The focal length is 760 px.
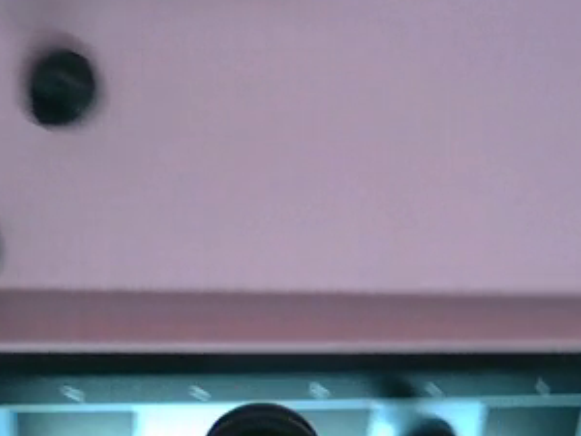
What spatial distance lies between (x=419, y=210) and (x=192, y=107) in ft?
0.214

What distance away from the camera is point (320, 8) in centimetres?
18.6

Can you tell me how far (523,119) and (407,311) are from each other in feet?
0.191

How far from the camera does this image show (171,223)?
192mm

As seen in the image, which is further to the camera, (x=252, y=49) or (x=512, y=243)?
(x=512, y=243)

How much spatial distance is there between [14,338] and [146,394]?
3.5 cm

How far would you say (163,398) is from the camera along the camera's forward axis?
190 mm

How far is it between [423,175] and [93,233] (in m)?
0.086

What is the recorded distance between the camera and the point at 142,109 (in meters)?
0.183

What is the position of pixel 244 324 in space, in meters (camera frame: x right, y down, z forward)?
(-0.012, 0.028, 0.195)

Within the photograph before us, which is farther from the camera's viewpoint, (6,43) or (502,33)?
(502,33)

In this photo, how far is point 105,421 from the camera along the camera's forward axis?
188mm

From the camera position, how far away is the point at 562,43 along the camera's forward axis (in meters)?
0.200

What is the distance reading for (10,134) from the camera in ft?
0.587

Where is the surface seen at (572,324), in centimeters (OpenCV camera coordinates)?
(7.9, 3.0, 21.3)

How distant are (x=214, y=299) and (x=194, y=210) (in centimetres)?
2.4

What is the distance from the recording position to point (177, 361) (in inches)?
7.48

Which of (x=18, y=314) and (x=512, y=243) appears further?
(x=512, y=243)

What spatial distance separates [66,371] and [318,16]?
10.6cm

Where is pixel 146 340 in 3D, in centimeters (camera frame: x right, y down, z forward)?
(-3.6, 3.0, 18.6)

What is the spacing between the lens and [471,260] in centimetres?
21.1
